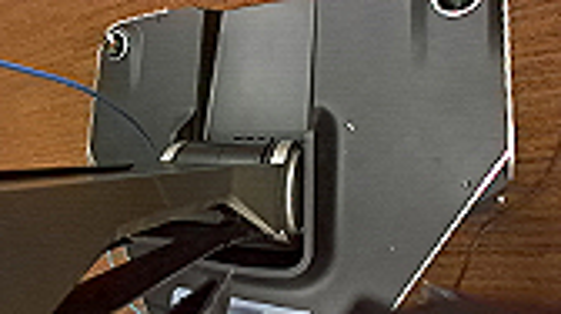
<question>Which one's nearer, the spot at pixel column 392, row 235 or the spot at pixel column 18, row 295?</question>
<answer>spot at pixel column 18, row 295</answer>
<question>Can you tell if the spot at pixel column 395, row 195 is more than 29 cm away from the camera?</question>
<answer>Yes.</answer>
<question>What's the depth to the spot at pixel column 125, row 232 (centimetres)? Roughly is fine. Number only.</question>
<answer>15</answer>
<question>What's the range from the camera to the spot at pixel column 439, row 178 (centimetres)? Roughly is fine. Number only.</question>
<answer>36</answer>
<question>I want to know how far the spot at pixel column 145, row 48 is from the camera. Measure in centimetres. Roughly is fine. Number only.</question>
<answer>53</answer>
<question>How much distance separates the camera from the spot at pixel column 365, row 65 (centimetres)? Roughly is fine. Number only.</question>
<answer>40</answer>
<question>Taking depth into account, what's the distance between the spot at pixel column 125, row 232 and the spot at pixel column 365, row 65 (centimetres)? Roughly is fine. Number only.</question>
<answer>35</answer>
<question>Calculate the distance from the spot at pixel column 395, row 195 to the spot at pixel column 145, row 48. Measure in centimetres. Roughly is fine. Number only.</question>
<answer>47</answer>
